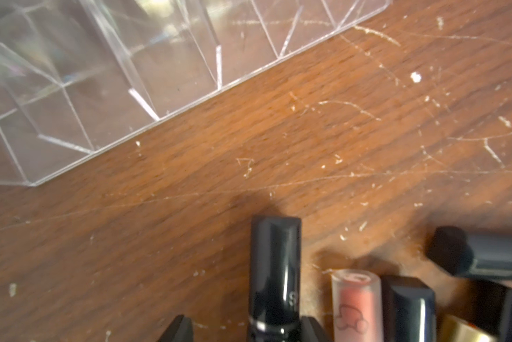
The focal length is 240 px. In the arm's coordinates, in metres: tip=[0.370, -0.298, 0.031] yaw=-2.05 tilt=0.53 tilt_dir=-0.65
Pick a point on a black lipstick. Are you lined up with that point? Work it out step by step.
Black lipstick: at (276, 278)
Where the gripper would land: (242, 321)
Gap right in the picture ≈ 0.012 m
Gap up in the picture ≈ 0.019 m
Picture right, in the arm's axes = (cos(yaw), sin(yaw)) = (cos(-2.05), sin(-2.05)) = (-0.461, -0.887)
Picture up, in the arm's axes = (-sin(yaw), cos(yaw)) = (0.887, -0.461)
Move = gap right * picture right + gap up * picture up = 0.012 * (-0.461, -0.887) + 0.019 * (0.887, -0.461) = (0.011, -0.019) m
New position = tip + move = (0.370, -0.298) + (0.011, -0.019) = (0.381, -0.317) m
Distance to move = sqrt(0.011^2 + (-0.019)^2) = 0.022 m
Lined up (within 0.02 m)? 0.022 >= 0.02, so no
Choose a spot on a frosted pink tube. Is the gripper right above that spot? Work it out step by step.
Frosted pink tube: at (356, 318)
Where the gripper would land: (242, 321)
Gap right in the picture ≈ 0.044 m
Gap up in the picture ≈ 0.002 m
Picture right, in the arm's axes = (cos(yaw), sin(yaw)) = (cos(-2.05), sin(-2.05)) = (-0.461, -0.887)
Picture up, in the arm's axes = (-sin(yaw), cos(yaw)) = (0.887, -0.461)
Move = gap right * picture right + gap up * picture up = 0.044 * (-0.461, -0.887) + 0.002 * (0.887, -0.461) = (-0.019, -0.040) m
New position = tip + move = (0.370, -0.298) + (-0.019, -0.040) = (0.351, -0.338) m
Distance to move = sqrt((-0.019)^2 + (-0.040)^2) = 0.044 m
Lined up (within 0.02 m)? 0.044 >= 0.02, so no
